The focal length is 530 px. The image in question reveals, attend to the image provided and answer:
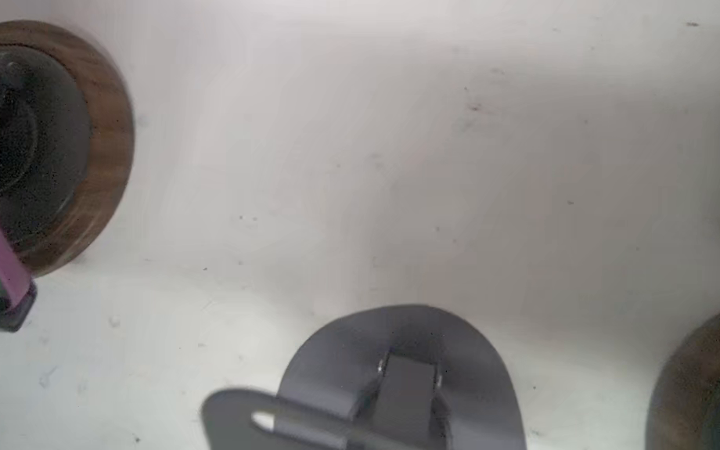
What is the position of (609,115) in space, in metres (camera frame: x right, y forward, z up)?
(0.087, 0.180, 0.036)

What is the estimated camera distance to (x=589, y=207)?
0.18 metres

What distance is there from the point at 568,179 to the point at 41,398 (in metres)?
0.20

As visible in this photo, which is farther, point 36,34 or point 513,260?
point 36,34

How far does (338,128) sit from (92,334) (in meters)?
0.11

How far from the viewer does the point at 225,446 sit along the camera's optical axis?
3.32 inches

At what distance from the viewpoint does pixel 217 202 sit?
0.20 metres

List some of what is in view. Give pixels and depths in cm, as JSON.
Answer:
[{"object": "wood-based stand", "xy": [106, 128], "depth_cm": 19.5}]

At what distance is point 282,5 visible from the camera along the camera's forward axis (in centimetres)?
19.9

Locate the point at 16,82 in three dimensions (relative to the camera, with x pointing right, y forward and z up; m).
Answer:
(-0.123, 0.190, 0.048)

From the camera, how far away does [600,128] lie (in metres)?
0.18

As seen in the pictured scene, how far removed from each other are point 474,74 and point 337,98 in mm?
50

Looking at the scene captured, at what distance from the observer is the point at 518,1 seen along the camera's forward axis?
188mm

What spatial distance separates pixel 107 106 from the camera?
0.20 metres

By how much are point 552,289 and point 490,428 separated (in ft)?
0.16

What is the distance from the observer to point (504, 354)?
17.8 centimetres

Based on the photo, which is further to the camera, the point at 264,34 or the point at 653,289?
the point at 264,34
